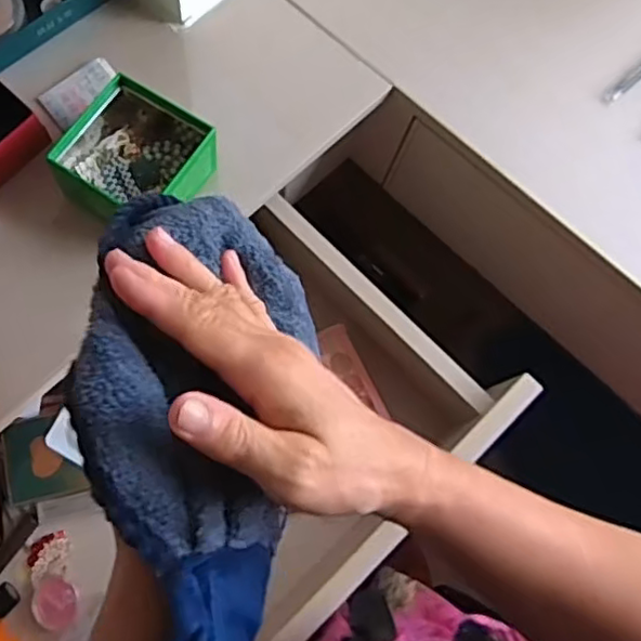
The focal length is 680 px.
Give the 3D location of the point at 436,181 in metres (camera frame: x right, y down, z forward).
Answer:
(0.119, -0.150, 0.735)

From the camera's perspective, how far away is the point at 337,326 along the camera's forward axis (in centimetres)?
68.4

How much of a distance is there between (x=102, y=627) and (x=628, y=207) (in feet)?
1.76

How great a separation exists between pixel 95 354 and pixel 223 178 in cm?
40.5

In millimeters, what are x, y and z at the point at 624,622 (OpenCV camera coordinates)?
(123, 123, 330)

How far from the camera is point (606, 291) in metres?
0.67

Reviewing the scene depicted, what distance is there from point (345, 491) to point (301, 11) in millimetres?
536

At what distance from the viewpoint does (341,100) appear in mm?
653

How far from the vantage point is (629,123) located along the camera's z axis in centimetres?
66.4

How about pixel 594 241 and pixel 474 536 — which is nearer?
pixel 474 536

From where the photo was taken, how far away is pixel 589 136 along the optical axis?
65.4 centimetres

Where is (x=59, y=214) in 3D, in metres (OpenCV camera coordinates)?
(-0.233, -0.094, 0.572)

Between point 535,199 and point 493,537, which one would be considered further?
point 535,199

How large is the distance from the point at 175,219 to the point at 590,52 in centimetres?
52.5

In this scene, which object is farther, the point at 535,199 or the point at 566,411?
the point at 566,411

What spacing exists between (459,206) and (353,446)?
50.2 centimetres

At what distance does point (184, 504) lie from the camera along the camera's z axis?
0.953 ft

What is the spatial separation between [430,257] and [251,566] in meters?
0.86

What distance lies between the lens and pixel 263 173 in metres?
0.65

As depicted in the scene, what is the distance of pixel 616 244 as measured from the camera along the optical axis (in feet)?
2.06

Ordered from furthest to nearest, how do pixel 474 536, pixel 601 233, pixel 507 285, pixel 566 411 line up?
pixel 566 411, pixel 507 285, pixel 601 233, pixel 474 536

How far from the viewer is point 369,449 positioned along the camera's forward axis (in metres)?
0.30

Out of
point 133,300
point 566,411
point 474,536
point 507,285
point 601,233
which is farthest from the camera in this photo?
point 566,411
